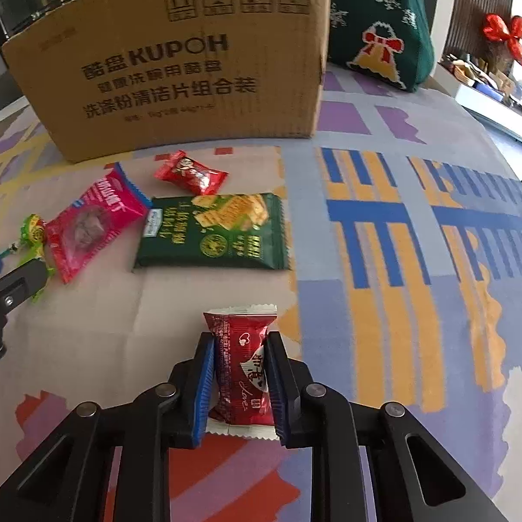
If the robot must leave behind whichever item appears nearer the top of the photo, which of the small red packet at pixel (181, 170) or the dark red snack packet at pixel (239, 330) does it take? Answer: the dark red snack packet
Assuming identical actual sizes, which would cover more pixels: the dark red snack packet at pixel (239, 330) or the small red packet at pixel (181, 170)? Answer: the dark red snack packet
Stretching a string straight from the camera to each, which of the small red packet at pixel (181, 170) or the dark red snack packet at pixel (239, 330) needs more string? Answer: the small red packet
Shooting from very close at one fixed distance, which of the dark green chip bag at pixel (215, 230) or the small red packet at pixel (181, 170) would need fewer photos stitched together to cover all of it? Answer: the small red packet
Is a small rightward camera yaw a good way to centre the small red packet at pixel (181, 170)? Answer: no
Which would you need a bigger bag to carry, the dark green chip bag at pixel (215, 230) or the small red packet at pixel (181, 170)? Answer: the dark green chip bag
